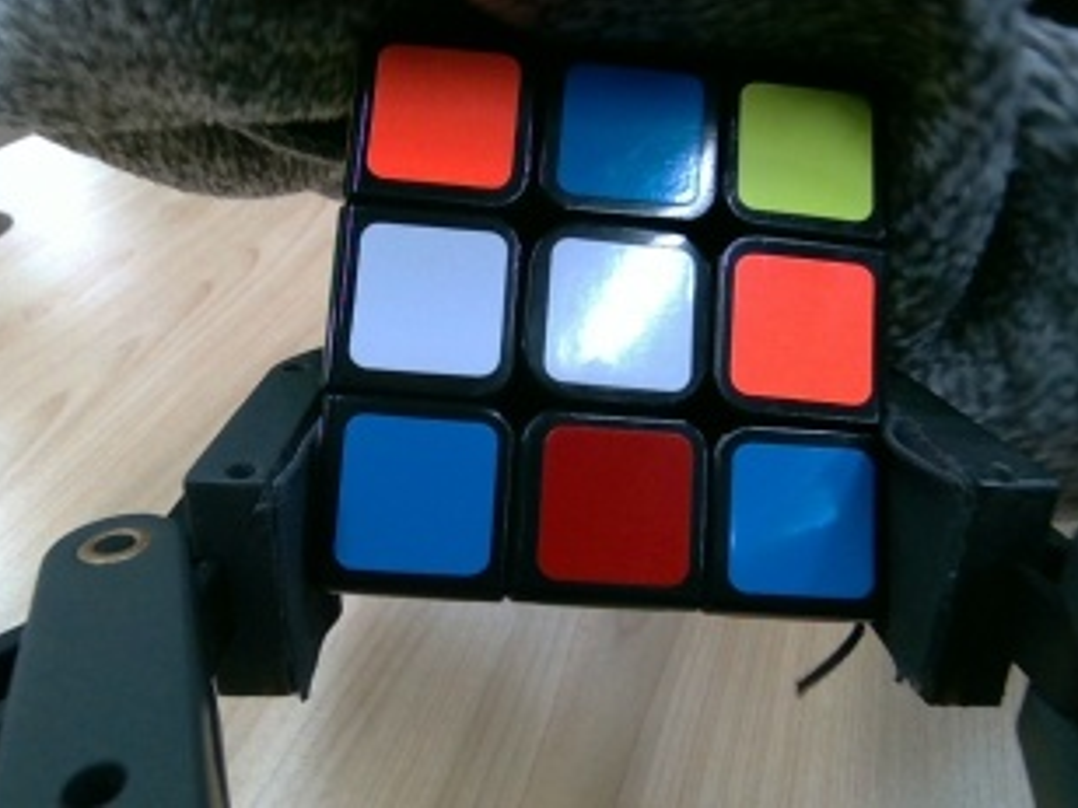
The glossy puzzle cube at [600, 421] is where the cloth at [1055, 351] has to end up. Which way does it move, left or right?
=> Left
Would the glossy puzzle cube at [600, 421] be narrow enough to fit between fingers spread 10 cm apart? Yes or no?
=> Yes
